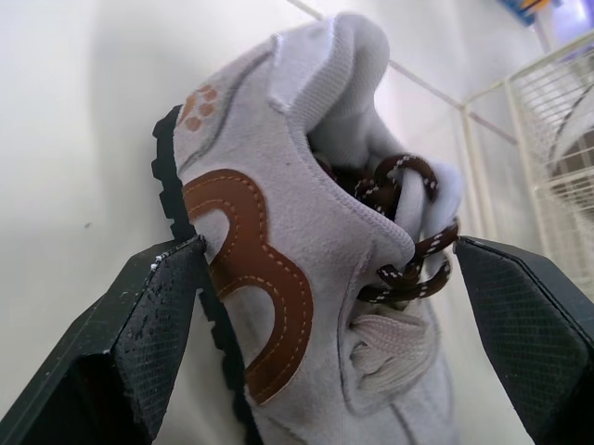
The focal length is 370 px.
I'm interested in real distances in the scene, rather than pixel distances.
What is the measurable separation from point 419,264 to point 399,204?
17 millimetres

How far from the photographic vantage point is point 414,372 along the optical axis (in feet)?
0.343

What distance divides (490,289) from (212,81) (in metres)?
0.091

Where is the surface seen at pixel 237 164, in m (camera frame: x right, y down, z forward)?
(-0.016, -0.015, 0.096)

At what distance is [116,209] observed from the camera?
0.348 ft

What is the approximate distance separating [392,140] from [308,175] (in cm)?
3.6

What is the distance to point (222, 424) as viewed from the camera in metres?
0.106

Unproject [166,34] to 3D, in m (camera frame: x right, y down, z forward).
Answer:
(-0.048, -0.067, 0.132)

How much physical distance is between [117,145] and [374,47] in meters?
0.080

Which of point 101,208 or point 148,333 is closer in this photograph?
point 148,333

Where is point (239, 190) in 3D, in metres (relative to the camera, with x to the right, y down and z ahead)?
(-0.015, -0.008, 0.096)

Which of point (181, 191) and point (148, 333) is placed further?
point (181, 191)

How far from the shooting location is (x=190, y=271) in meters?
0.091

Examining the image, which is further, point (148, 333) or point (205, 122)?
point (205, 122)

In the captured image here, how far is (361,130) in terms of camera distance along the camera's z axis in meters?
0.105

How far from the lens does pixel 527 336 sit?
69 millimetres

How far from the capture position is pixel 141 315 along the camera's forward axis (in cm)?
6.4

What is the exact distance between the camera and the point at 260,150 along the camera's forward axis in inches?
3.69

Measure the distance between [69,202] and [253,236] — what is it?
52 mm

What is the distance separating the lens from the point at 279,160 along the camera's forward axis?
3.60 inches

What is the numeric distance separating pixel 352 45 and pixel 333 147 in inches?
1.07
